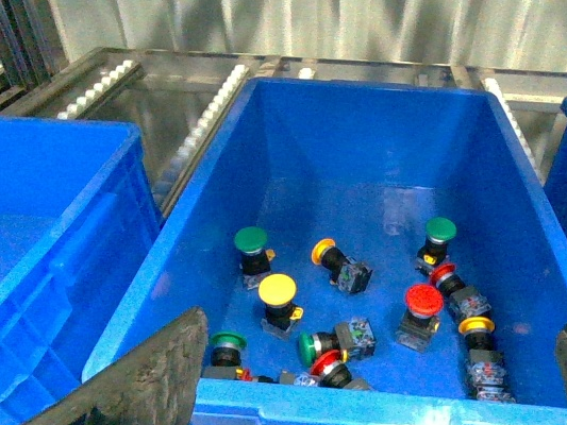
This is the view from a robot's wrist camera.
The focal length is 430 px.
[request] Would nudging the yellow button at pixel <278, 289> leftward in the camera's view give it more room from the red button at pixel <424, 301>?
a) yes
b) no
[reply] a
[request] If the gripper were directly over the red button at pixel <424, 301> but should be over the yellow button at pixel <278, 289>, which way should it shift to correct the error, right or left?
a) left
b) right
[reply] a
